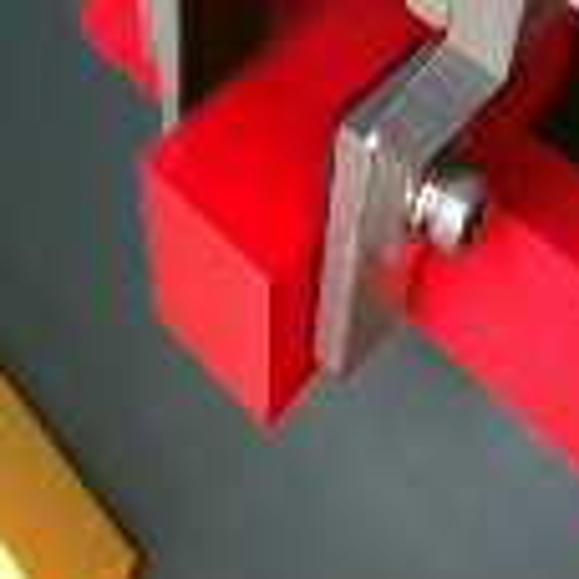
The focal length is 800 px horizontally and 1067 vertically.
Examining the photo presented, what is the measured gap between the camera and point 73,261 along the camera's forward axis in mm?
293

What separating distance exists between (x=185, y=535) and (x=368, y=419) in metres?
0.075

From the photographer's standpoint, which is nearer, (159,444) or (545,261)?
(545,261)

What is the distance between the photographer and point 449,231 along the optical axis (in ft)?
0.407

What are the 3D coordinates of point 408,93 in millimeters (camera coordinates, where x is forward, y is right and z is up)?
(125, 18, 22)

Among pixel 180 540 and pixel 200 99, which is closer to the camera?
pixel 200 99

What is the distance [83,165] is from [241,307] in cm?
17.2

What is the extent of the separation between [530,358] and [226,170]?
0.059 meters

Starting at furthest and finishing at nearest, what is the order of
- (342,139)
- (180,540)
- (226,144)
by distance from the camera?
1. (180,540)
2. (226,144)
3. (342,139)

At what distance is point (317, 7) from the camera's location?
0.165m

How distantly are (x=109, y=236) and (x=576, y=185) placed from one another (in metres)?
0.183

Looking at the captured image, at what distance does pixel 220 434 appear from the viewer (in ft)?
0.872

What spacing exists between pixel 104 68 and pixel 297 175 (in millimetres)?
168

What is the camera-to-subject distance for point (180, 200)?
13.8 cm

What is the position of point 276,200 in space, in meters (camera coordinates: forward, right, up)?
(0.138, -0.002, 0.011)

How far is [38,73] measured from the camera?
11.85 inches

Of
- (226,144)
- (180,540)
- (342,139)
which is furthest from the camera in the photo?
(180,540)

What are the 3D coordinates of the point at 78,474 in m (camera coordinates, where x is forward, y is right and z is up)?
(0.292, -0.080, -0.052)

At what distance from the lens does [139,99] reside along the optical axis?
0.922 feet

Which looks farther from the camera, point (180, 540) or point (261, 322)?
point (180, 540)

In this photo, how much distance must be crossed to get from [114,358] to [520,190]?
179mm

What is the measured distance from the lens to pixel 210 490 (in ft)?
0.877

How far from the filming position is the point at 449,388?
233mm
